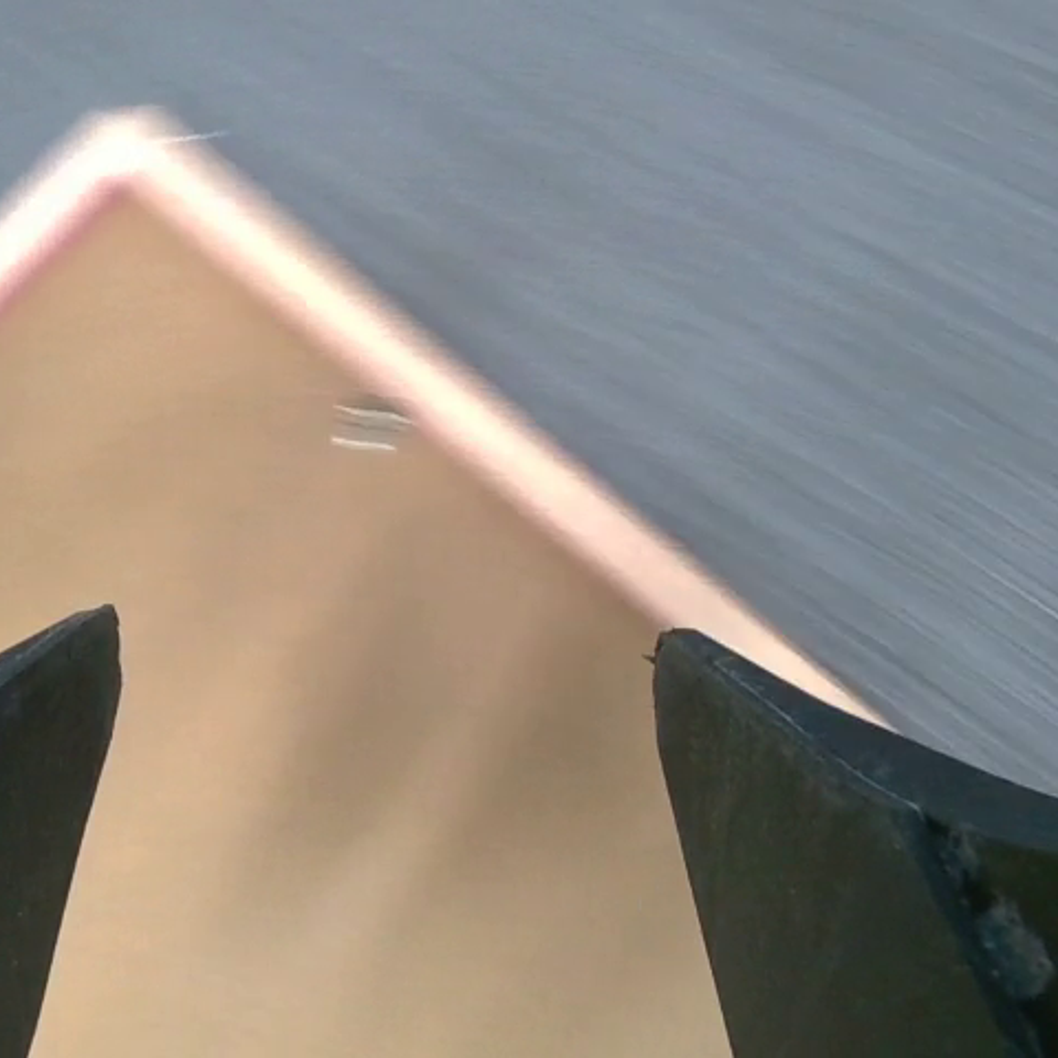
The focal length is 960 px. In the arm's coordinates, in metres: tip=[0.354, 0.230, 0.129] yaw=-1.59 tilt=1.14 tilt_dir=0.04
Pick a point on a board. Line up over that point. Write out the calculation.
Board: pixel (342, 618)
Where the gripper would land: (435, 699)
Error right in the picture ≈ -0.024 m
Error up in the picture ≈ 0.023 m
Picture right, in the arm's axes = (cos(yaw), sin(yaw)) = (cos(-1.59), sin(-1.59)) = (-0.019, -1.000)
Picture up, in the arm's axes = (-sin(yaw), cos(yaw)) = (1.000, -0.019)
Move = error right × picture right + error up × picture up = -0.024 × (-0.019, -1.000) + 0.023 × (1.000, -0.019) = (0.023, 0.024) m
Target = tip + move = (0.354, 0.230) + (0.023, 0.024) = (0.377, 0.254) m
Distance to move = √(0.023² + 0.024²) = 0.033 m
Lined up before moving (within 0.02 m)? 0.033 ≥ 0.02, so no
